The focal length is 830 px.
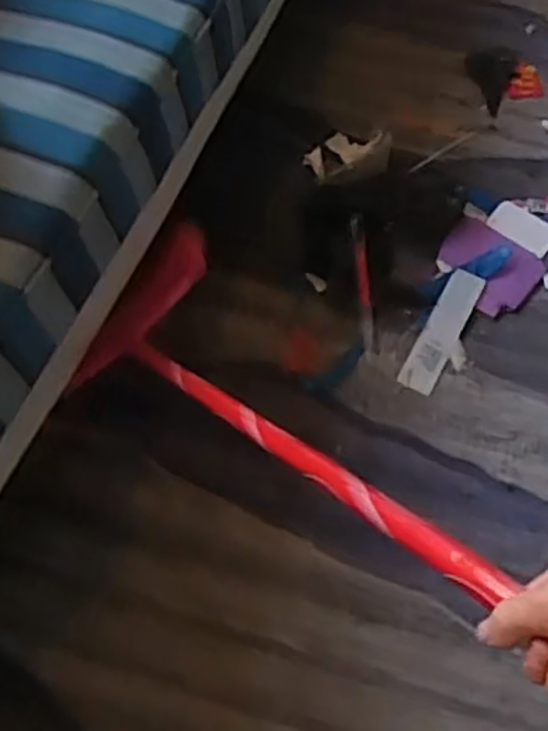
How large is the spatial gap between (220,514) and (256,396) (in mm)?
148

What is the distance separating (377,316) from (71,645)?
0.53m

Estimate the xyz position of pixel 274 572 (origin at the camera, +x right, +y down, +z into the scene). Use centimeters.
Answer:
(0.5, 23.4, 102.3)

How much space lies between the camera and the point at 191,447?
112.3 centimetres

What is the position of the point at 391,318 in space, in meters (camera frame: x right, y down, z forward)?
(0.164, -0.067, 1.150)

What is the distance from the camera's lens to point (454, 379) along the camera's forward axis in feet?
3.65

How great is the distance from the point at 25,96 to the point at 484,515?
716 mm

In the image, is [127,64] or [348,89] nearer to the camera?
[127,64]

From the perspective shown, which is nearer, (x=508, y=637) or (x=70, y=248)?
(x=508, y=637)

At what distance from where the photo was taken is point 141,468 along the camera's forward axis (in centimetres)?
109.8

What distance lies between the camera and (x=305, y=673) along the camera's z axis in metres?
0.98

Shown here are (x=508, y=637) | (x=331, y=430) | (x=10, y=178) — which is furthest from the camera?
(x=331, y=430)

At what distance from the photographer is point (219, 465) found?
1116 mm

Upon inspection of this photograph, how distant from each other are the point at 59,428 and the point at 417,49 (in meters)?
0.87

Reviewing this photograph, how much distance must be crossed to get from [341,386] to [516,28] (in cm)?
79.4

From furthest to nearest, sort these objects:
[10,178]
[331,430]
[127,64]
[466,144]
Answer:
[466,144]
[331,430]
[127,64]
[10,178]

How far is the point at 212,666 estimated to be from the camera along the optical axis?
99.0cm

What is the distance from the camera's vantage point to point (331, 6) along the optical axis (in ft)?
4.84

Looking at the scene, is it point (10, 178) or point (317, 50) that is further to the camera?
point (317, 50)

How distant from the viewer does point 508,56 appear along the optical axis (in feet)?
4.51

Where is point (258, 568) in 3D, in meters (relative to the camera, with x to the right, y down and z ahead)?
(-0.015, 0.230, 1.025)

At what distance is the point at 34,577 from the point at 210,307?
1.262 feet

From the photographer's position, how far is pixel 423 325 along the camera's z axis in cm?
113.4
